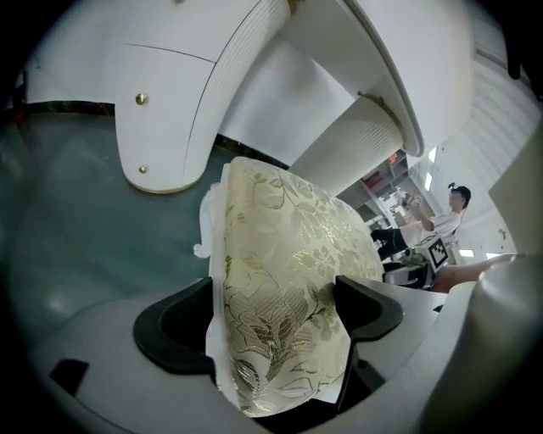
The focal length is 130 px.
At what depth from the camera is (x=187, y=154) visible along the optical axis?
244 mm

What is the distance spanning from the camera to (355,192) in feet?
3.04

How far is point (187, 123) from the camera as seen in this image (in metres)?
0.18

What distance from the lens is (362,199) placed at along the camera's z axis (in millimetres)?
894

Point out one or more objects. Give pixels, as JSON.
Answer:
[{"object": "white stool leg", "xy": [206, 225]}, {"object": "cushion", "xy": [288, 271]}]

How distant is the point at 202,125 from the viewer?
0.22m

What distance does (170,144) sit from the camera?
18.2 centimetres

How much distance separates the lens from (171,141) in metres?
0.18

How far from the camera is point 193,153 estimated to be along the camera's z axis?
0.844 feet
